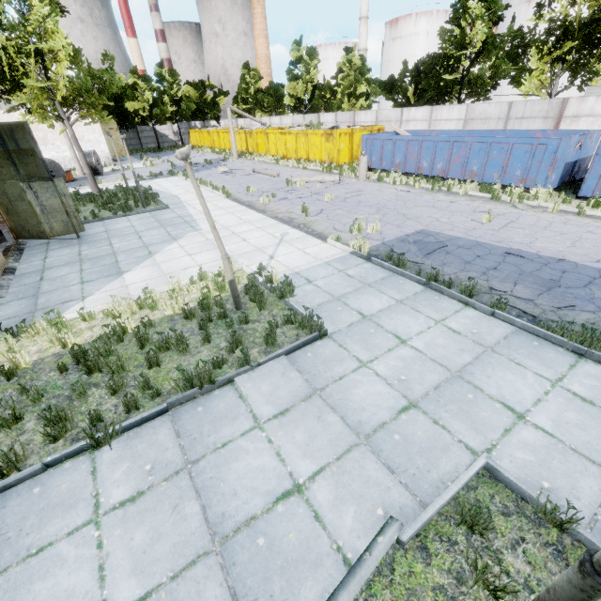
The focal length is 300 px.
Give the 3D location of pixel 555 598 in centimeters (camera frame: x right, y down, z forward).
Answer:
(176, 205, 207)

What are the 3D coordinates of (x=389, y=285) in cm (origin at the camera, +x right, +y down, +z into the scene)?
(217, -36, 736)

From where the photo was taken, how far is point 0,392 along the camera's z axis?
502cm

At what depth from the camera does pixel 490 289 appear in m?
6.96

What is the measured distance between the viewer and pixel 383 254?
28.9 ft

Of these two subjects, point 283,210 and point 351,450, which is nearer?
point 351,450

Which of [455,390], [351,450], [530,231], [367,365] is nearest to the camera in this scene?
[351,450]

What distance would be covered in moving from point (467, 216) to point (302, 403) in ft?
35.2

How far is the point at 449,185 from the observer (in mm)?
15000

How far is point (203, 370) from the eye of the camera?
4.64 m

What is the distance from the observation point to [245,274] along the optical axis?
830 centimetres

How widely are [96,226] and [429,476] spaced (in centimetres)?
1511

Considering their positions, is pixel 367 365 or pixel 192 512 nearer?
pixel 192 512

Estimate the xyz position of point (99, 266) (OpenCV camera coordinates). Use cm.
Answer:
(-627, -107, 935)

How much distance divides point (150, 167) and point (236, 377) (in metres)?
32.2

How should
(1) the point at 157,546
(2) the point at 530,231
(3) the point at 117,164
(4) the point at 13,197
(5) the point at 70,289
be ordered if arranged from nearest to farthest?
1. (1) the point at 157,546
2. (5) the point at 70,289
3. (2) the point at 530,231
4. (4) the point at 13,197
5. (3) the point at 117,164

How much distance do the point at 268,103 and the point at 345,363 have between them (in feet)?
167

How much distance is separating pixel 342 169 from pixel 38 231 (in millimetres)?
17201

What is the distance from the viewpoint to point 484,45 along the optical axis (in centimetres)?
2127

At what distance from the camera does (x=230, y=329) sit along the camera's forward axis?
6.18 metres

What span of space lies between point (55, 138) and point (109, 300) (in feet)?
106

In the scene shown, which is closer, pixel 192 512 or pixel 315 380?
pixel 192 512

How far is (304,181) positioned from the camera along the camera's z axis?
1814 centimetres
